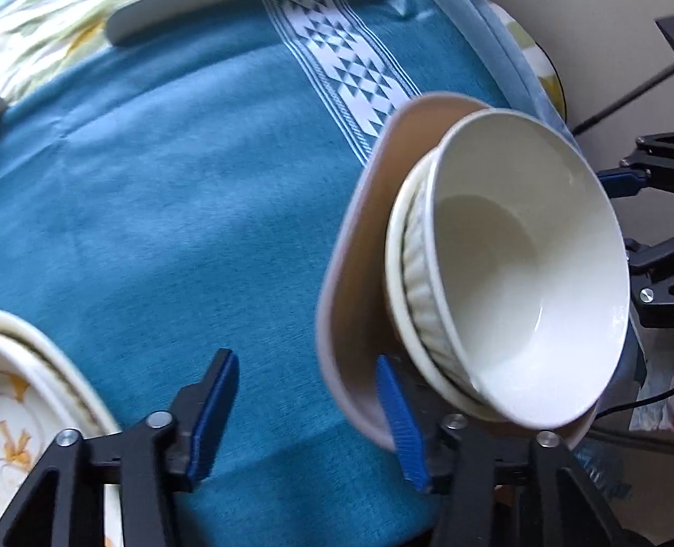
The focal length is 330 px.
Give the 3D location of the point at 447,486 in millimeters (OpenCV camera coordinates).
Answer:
(28, 51, 64)

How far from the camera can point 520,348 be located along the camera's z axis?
5.27 inches

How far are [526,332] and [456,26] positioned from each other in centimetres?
23.6

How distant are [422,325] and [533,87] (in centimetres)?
20.5

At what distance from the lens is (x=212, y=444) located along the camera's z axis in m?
0.08

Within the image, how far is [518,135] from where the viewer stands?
10.9cm

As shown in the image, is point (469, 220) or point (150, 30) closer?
point (469, 220)

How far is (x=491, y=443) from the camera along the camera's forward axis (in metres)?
0.07

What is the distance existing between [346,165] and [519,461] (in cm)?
16.1

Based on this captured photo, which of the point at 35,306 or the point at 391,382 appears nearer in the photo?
the point at 391,382

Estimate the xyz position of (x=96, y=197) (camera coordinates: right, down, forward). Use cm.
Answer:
(-13.6, -4.4, 14.7)

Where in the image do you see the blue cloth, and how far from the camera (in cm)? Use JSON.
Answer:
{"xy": [147, 188], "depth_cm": 15.4}

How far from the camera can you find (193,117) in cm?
16.6

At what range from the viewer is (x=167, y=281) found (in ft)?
0.49

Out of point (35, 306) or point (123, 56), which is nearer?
point (35, 306)

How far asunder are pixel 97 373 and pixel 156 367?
3.7 centimetres

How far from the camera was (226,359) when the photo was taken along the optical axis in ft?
0.33

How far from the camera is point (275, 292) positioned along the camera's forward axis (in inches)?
6.21
